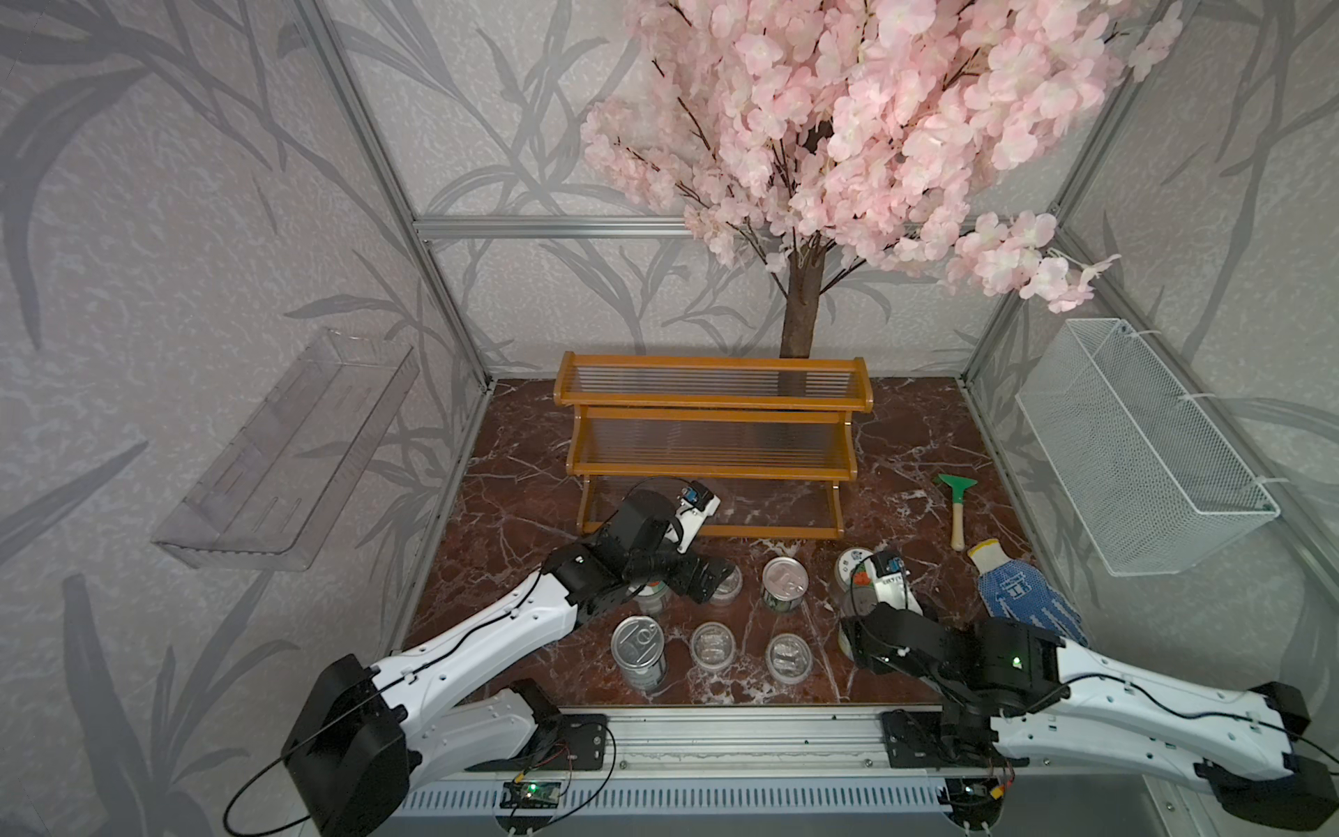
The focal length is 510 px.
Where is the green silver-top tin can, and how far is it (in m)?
(784, 579), 0.854 m
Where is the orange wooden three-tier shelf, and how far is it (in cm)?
(770, 437), 113.0 cm
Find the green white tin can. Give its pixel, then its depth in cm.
(639, 644), 73.5 cm
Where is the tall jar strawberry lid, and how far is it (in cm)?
(657, 598), 82.4 cm
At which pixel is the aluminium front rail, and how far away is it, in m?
(842, 743), 0.767 m
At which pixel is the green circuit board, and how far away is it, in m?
(545, 790), 0.720 m
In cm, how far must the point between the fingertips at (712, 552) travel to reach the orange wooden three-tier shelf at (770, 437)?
40.0
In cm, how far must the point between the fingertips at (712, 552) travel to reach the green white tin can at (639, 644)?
16.7
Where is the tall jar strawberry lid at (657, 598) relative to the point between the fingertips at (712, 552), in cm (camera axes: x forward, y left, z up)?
3.4, 8.7, -8.4
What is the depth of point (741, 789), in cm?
71.7
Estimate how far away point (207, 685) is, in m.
0.594
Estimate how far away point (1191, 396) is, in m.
0.681
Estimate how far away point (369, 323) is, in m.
0.878
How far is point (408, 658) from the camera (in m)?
0.447
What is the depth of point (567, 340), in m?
1.198
